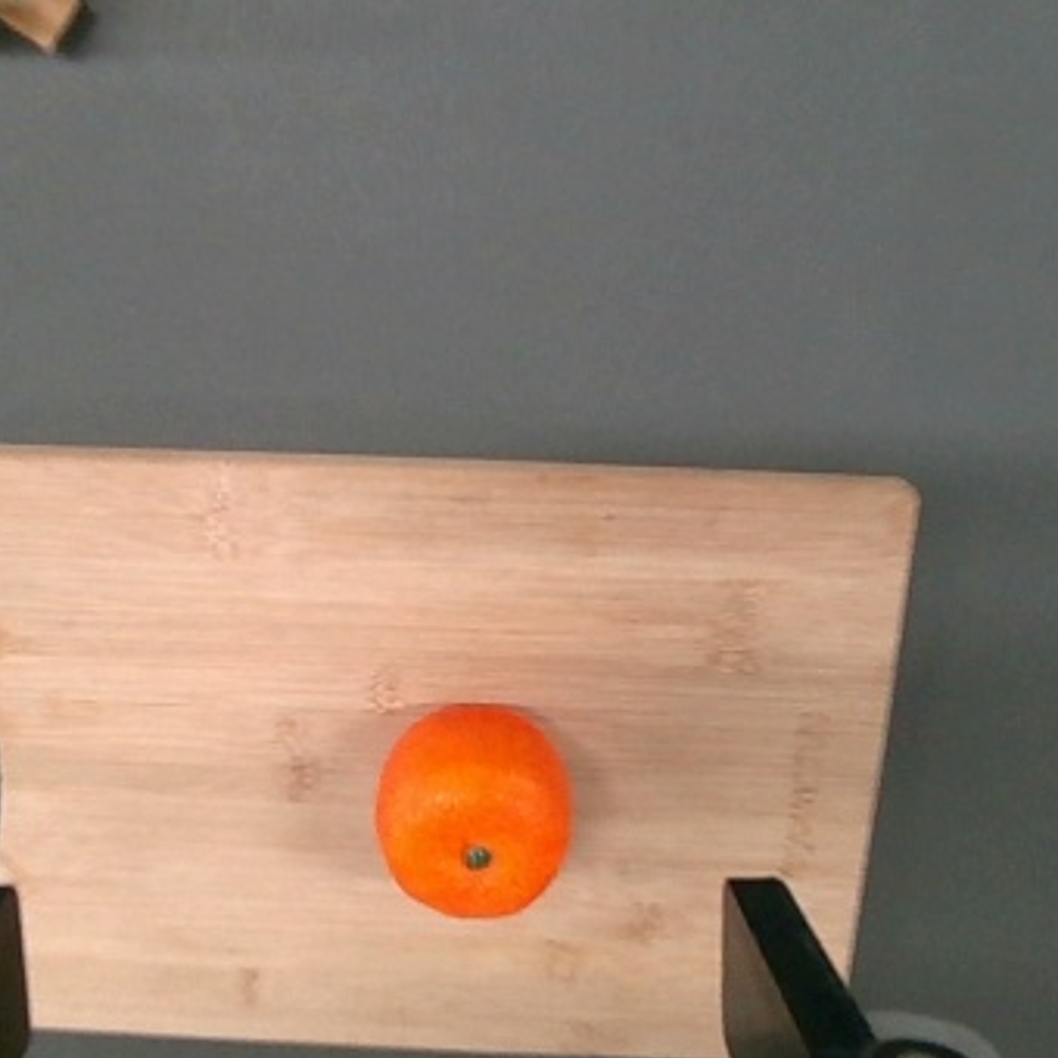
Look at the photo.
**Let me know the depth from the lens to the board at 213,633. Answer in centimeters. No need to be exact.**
about 43 cm

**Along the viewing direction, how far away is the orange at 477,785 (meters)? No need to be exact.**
about 0.39 m

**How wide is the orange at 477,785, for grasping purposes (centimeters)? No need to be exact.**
about 6 cm

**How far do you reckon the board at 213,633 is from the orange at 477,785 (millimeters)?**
about 113 mm

